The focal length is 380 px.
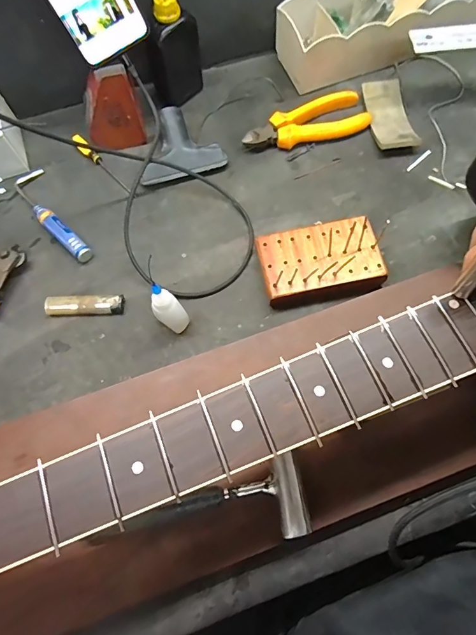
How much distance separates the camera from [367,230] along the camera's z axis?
0.39 m

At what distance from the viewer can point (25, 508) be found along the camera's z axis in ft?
0.68

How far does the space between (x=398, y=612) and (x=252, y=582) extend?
0.12m

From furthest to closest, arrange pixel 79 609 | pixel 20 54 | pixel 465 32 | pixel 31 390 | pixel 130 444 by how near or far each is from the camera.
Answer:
pixel 20 54 → pixel 465 32 → pixel 31 390 → pixel 79 609 → pixel 130 444

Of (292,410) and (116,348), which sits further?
(116,348)

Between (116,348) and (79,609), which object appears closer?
(79,609)

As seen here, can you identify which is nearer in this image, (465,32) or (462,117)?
(465,32)

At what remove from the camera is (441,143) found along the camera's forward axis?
0.46 metres

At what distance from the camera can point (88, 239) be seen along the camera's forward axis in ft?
1.41

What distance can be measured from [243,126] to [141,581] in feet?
1.62

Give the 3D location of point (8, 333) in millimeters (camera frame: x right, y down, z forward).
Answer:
(-238, 17, 394)

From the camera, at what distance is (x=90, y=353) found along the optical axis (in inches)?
15.18

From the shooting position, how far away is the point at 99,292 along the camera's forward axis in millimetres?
403

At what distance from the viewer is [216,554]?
1.013 ft

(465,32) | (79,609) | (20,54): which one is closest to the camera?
(79,609)

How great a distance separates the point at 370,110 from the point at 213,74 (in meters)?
0.22

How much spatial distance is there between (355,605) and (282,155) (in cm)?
46.6

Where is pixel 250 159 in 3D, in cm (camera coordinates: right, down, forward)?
(1.6, -19.1, 46.1)

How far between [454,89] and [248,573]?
60.4cm

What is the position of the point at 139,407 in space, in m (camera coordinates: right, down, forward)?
(-0.087, 0.080, 0.336)

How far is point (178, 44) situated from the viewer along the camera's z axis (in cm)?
44.4

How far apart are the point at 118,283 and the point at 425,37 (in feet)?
1.43

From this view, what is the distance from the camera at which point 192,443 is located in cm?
22.0
